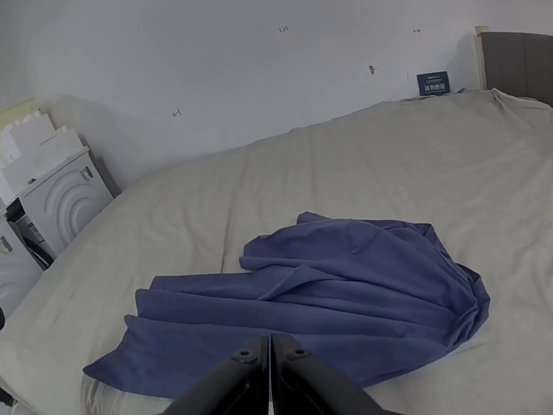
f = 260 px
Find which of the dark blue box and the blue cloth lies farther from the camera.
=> the dark blue box
